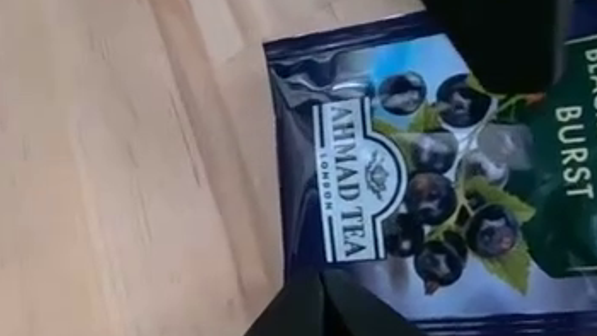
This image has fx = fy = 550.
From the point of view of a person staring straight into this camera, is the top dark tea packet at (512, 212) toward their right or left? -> left
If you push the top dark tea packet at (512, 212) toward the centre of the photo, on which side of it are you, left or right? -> right
